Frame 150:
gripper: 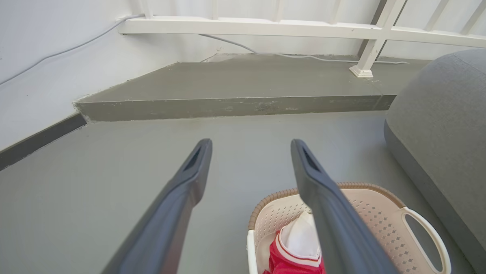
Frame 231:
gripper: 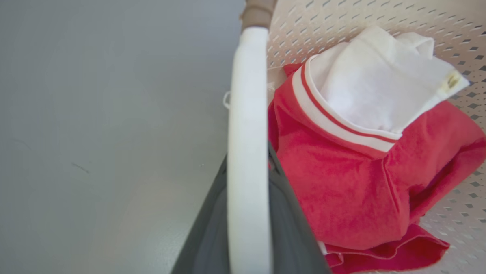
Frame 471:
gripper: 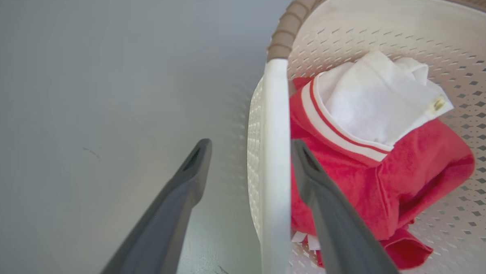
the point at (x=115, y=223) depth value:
21.4 cm.
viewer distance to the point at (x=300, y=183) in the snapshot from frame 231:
12.8 cm.
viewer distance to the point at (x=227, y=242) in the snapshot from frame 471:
24.5 cm.
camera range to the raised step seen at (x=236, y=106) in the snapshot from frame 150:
65.9 cm.
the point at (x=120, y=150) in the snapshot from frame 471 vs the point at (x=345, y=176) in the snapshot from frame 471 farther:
The point at (x=120, y=150) in the snapshot from frame 471.
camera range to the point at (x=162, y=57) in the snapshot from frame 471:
22.1 cm.
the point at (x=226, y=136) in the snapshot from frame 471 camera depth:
23.8 cm.
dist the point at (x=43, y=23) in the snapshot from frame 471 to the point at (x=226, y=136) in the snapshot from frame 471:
22.6 cm.
